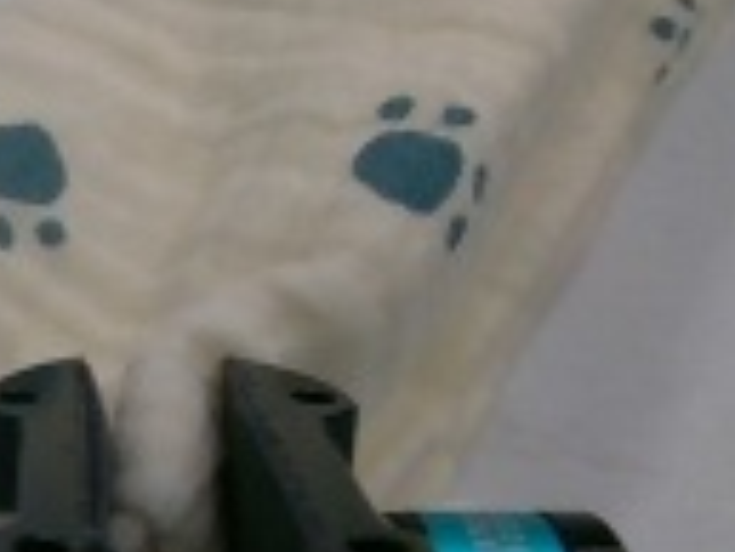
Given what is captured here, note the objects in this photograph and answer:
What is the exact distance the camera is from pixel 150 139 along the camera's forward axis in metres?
0.129

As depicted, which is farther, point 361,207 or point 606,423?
point 606,423

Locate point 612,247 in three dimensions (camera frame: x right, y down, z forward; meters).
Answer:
(0.029, -0.003, 0.171)

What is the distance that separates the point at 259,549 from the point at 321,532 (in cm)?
1.1

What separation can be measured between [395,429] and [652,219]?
61 mm

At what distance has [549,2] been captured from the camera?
143 mm

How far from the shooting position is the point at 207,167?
0.127 meters

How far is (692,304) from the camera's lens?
16.9 cm

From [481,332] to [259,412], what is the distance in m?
0.062

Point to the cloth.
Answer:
[253, 93]

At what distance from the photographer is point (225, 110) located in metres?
0.133

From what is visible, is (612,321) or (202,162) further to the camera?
(612,321)

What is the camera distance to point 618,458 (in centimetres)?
15.3

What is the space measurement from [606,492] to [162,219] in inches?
2.43

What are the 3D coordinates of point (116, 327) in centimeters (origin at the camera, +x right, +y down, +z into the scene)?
(-2.3, 0.5, 11.3)

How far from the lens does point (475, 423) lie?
14.4cm

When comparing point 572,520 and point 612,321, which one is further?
point 612,321

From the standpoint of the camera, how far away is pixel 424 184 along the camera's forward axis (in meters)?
0.119
